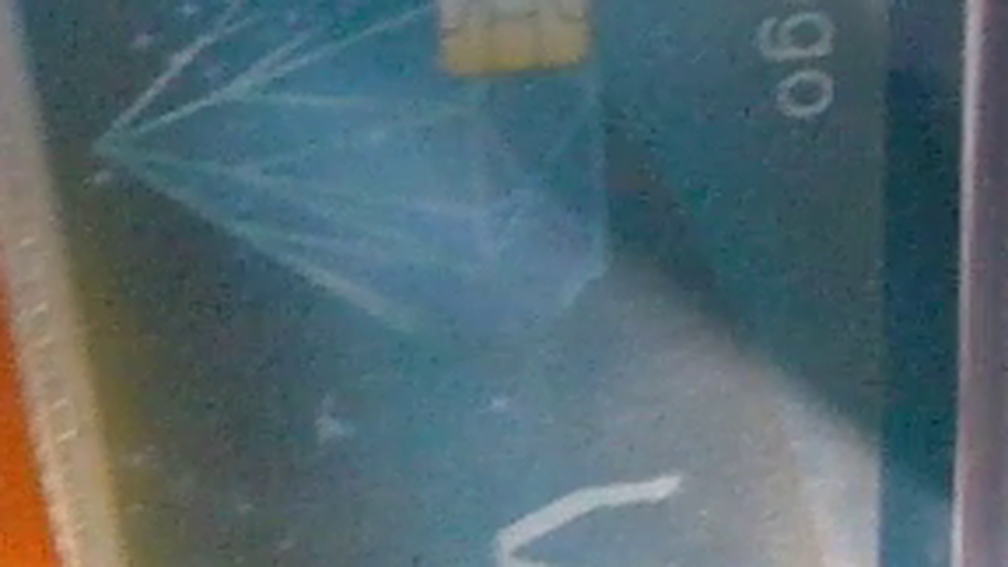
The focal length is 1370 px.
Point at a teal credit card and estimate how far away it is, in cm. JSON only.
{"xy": [509, 134], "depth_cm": 8.0}
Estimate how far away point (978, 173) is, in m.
0.090
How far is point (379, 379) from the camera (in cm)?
8.7
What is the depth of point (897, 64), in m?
0.084
